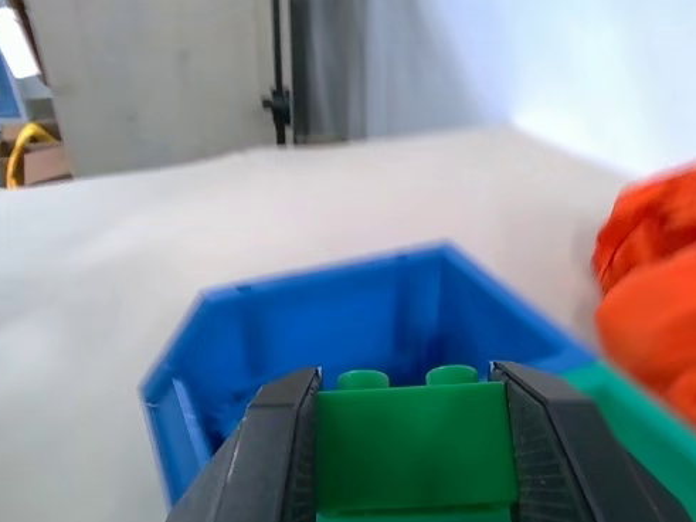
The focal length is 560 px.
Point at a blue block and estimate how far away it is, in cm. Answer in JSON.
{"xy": [407, 314], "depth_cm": 31.7}
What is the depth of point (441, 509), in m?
0.088
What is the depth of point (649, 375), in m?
0.306
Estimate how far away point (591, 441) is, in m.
0.069
